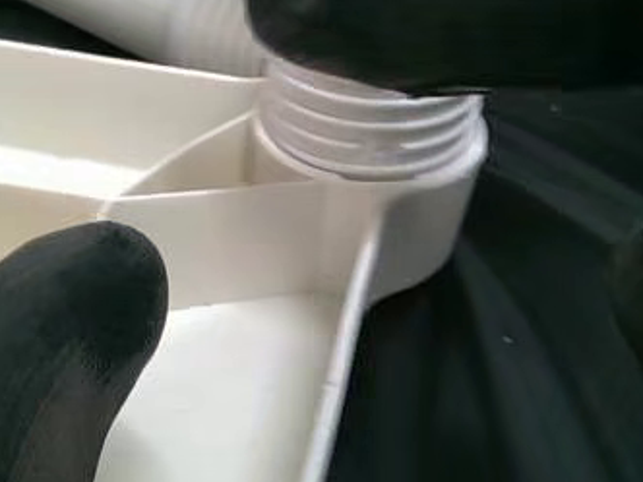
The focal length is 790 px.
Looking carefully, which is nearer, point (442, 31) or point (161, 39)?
point (442, 31)

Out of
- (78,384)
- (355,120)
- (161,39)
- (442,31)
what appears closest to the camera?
(78,384)

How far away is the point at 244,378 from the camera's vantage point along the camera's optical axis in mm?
162

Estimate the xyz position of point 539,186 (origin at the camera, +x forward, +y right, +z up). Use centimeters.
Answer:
(24.7, 6.9, 1.7)

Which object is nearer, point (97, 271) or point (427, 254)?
point (97, 271)

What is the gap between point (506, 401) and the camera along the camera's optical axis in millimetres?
184

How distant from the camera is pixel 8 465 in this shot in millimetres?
61

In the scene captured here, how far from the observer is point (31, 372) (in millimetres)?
67

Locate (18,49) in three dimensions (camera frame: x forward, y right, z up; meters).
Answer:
(0.221, -0.086, 0.055)

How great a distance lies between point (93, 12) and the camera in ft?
0.784

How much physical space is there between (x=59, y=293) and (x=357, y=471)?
0.105 meters

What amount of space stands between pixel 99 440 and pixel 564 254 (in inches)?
6.74

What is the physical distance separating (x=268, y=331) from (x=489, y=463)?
55mm

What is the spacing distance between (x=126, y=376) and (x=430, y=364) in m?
0.114

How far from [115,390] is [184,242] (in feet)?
0.227

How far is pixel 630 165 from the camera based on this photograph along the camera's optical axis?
0.838 ft

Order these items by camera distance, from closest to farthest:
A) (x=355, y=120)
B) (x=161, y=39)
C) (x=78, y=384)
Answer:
1. (x=78, y=384)
2. (x=355, y=120)
3. (x=161, y=39)

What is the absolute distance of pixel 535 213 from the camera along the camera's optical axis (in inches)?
9.36

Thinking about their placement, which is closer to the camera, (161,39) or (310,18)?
(310,18)

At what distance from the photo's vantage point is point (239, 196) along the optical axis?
15.0cm

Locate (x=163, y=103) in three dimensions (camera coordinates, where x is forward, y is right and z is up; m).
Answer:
(0.205, -0.041, 0.036)

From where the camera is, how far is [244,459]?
0.489ft
